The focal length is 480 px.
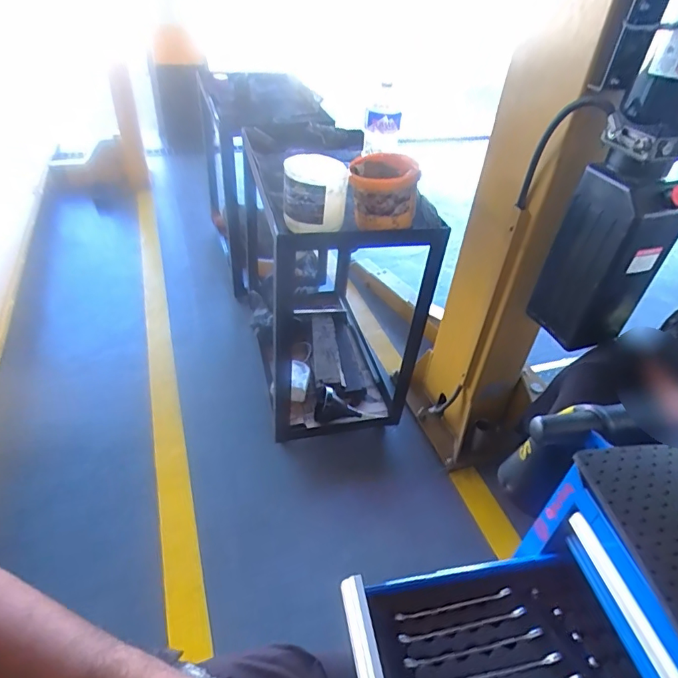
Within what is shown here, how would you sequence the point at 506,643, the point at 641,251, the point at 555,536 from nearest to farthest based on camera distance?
the point at 506,643 → the point at 555,536 → the point at 641,251

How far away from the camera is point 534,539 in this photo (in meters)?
0.639

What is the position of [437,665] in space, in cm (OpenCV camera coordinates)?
(10.9, 36.0, 52.9)

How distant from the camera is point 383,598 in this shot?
1.878 ft

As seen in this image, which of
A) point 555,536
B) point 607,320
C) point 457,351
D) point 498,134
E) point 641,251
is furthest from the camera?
point 457,351

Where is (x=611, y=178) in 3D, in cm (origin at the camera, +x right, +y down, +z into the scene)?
(63.5, -37.3, 111.6)

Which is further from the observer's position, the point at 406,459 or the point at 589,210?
the point at 406,459

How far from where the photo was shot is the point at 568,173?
4.248ft

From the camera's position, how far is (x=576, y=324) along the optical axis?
49.54 inches

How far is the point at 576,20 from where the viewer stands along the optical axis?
1.203 metres

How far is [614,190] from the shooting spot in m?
1.115

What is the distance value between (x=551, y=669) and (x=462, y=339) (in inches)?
57.68

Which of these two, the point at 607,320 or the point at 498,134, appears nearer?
the point at 607,320

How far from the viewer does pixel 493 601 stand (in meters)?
0.586

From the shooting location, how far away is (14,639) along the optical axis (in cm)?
31.2

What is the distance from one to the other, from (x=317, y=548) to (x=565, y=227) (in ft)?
3.984

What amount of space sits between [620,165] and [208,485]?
5.050 feet

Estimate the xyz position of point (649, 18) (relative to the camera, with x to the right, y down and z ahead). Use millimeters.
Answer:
(704, -727, 1086)

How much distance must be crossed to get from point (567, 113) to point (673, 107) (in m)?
0.231

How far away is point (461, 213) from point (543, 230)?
1128mm

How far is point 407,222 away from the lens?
4.454ft

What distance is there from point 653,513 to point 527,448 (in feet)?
1.072
